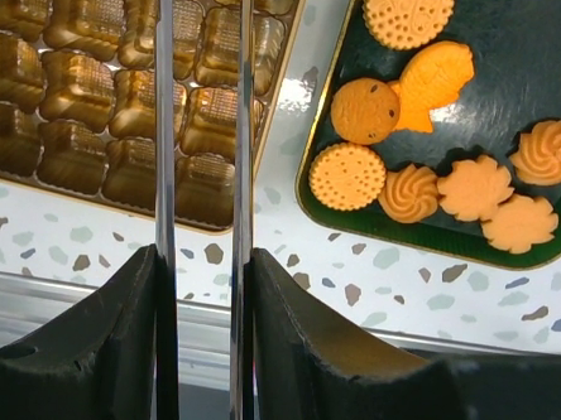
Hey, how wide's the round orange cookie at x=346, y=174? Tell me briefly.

For the round orange cookie at x=346, y=174, the width is 4.7 centimetres.

